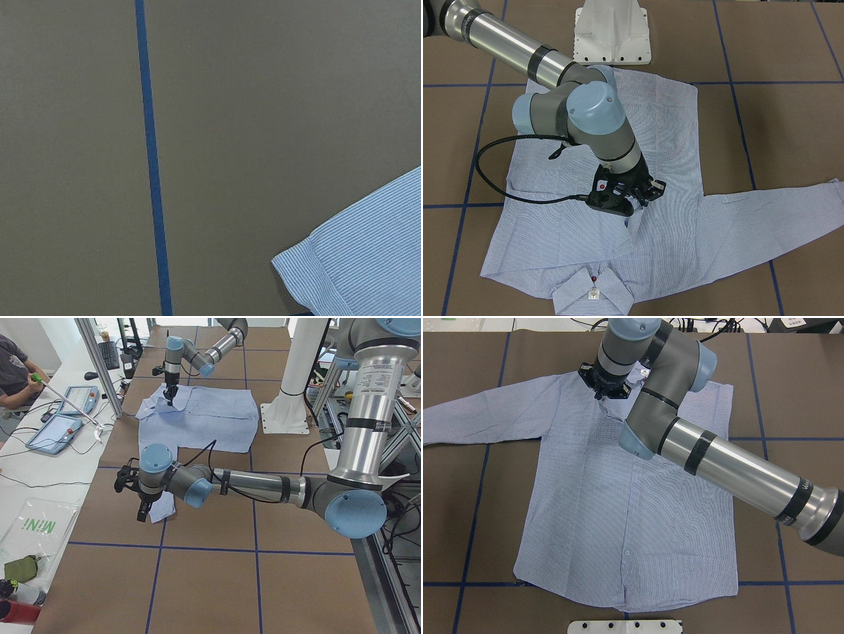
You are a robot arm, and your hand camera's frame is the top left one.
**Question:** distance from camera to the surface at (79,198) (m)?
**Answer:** I'd estimate 0.423 m.

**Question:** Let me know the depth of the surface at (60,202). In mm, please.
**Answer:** It's about 422 mm away.

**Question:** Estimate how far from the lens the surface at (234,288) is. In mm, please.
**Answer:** Roughly 397 mm.

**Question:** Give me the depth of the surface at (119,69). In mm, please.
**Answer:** 462 mm.

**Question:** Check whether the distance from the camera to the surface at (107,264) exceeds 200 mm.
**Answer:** yes

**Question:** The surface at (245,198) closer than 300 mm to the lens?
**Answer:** no

